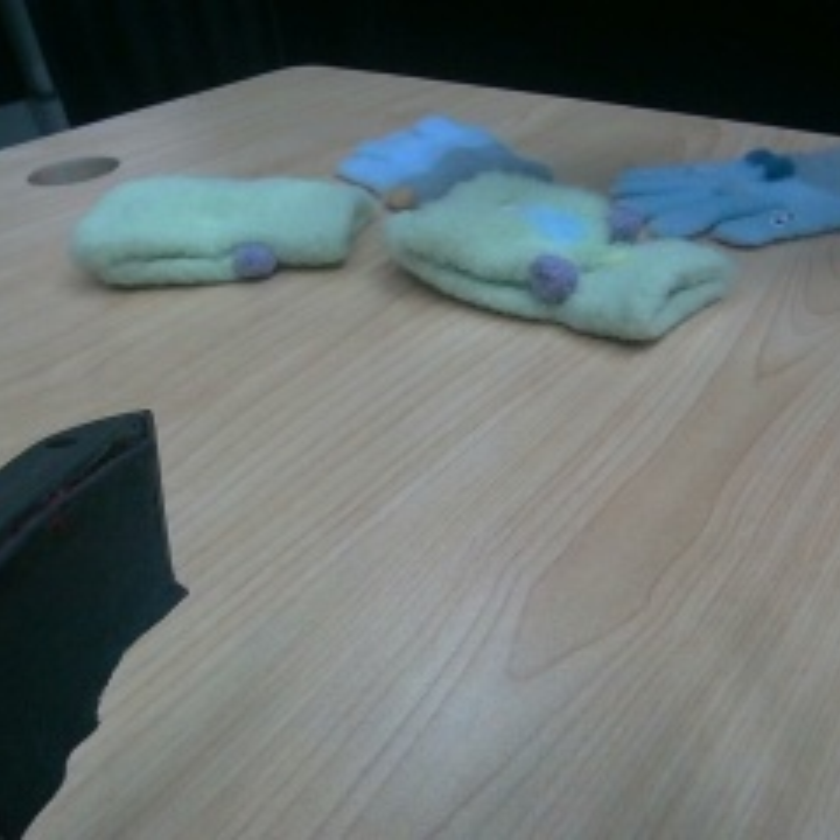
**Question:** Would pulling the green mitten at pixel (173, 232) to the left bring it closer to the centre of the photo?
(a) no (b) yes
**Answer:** (a)

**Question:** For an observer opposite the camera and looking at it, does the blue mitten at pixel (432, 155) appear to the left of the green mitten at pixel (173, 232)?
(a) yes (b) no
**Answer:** (a)

